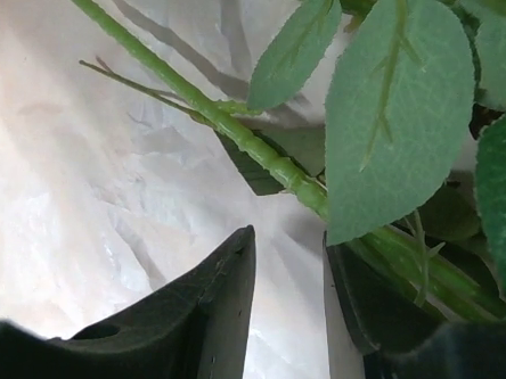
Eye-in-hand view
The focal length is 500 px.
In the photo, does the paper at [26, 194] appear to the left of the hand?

Yes.

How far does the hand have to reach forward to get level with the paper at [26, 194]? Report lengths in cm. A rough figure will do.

6

